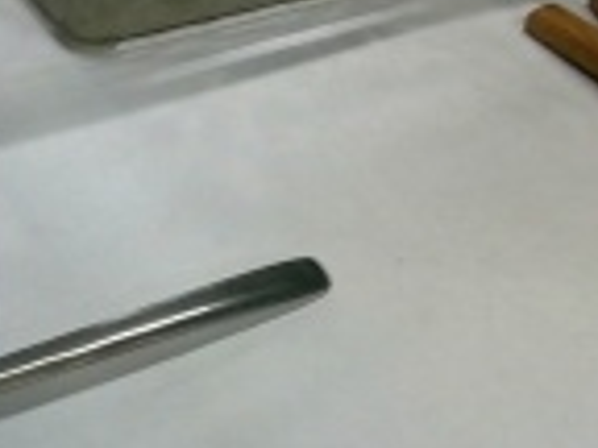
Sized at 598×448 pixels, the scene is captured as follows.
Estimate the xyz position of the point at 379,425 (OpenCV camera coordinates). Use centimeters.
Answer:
(1.7, 4.1, 19.4)

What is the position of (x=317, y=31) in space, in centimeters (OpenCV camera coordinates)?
(0.6, -6.3, 29.0)

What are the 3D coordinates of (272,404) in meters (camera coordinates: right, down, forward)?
(-0.006, 0.037, 0.190)

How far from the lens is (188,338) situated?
193 millimetres

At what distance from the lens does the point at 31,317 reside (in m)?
0.185

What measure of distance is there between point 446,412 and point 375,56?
0.424ft

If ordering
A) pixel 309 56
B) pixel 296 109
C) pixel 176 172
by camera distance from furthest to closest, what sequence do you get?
1. pixel 309 56
2. pixel 296 109
3. pixel 176 172

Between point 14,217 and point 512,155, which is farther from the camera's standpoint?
point 512,155

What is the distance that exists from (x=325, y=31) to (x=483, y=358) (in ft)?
0.411

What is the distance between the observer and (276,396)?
191 mm

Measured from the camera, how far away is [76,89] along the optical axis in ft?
0.772

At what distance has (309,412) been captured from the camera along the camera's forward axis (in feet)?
0.626

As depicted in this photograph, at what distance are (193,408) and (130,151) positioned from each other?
0.239 ft

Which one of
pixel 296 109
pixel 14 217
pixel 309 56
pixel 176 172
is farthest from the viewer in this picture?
pixel 309 56

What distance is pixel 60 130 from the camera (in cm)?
22.3

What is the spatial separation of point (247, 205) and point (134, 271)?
3.8 centimetres

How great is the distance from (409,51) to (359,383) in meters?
0.137

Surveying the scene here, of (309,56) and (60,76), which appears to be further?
(309,56)

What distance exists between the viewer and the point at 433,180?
256mm

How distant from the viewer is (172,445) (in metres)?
0.176

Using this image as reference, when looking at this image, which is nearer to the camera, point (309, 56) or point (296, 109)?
point (296, 109)

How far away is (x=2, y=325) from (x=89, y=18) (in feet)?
0.311

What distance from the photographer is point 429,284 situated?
0.227 meters
